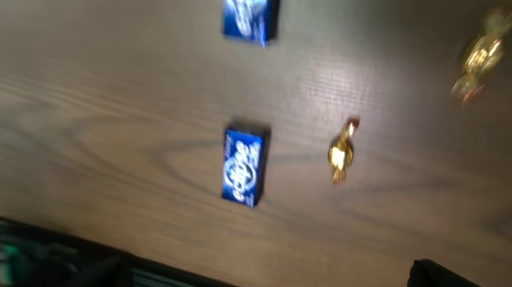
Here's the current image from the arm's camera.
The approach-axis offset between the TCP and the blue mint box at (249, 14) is 6.6 inches.
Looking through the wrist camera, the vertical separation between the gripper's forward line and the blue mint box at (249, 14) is 2.7 inches up.
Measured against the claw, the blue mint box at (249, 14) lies left.
